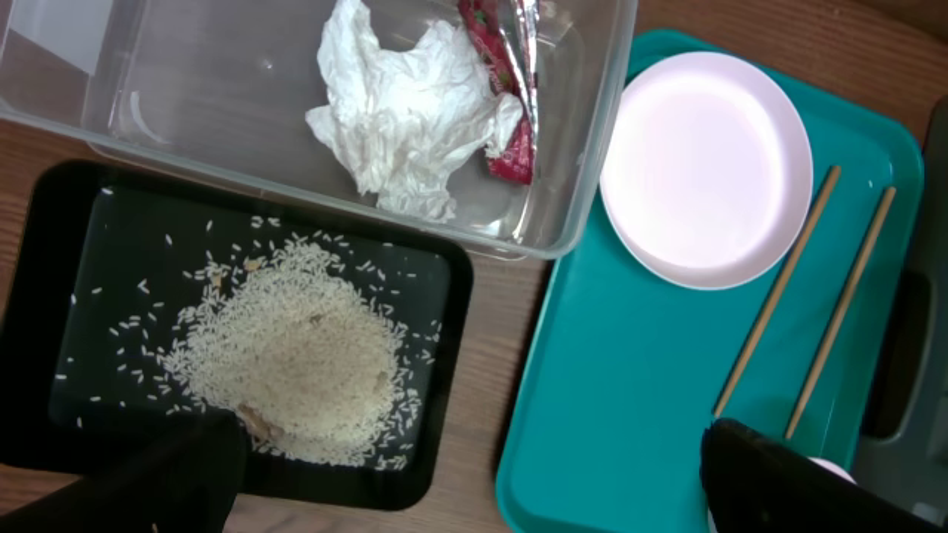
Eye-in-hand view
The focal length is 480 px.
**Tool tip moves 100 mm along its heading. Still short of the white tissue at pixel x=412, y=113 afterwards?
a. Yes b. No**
a

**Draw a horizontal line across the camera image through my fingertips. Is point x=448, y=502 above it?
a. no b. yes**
a

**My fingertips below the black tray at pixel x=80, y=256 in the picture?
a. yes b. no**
a

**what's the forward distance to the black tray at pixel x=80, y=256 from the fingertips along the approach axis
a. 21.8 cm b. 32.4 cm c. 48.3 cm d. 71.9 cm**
a

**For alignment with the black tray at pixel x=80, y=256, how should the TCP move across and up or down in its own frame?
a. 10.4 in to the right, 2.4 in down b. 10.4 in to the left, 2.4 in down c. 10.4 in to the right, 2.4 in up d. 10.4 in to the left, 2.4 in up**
b

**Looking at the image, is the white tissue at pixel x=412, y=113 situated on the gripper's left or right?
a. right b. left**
b

